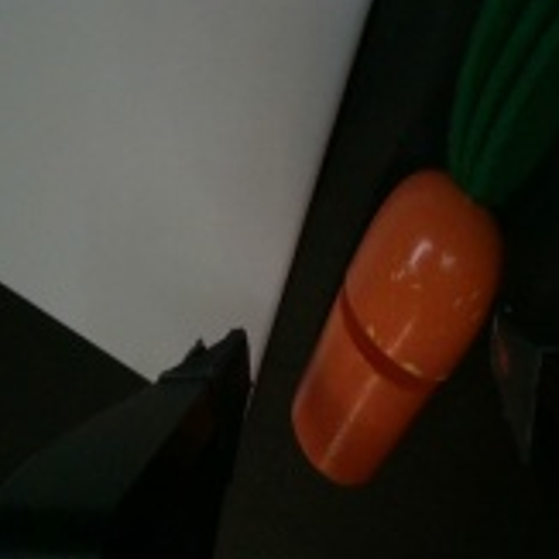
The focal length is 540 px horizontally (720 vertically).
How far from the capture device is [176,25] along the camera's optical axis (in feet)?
0.539

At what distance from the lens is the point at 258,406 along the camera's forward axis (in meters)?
0.203

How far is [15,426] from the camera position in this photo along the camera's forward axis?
0.847 feet

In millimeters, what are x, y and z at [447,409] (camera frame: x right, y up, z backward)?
(56, -33, -174)

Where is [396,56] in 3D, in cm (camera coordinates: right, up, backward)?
(3.2, 4.6, -14.5)

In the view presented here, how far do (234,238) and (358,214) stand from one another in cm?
4.3

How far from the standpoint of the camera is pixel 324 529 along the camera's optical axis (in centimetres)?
21.2

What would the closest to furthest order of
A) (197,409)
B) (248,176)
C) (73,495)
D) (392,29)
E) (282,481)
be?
(73,495) < (197,409) < (392,29) < (248,176) < (282,481)

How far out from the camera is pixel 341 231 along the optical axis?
0.553 ft

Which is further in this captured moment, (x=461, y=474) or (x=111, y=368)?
(x=111, y=368)

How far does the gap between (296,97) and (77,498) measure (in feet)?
0.349

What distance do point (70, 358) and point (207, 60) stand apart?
117mm

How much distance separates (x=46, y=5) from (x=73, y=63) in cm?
1.5

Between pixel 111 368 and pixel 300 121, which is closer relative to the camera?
pixel 300 121

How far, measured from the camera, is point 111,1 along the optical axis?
168mm

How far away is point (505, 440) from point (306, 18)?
0.117 meters

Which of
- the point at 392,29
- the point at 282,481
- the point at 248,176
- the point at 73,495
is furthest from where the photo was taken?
the point at 282,481

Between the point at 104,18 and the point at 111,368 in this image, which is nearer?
the point at 104,18

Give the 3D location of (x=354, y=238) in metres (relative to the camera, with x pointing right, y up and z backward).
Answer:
(0.024, 0.010, -0.167)

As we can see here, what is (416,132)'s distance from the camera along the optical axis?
149mm

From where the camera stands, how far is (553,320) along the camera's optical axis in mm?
151

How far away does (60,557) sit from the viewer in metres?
0.074

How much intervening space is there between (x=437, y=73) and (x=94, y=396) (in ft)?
0.553
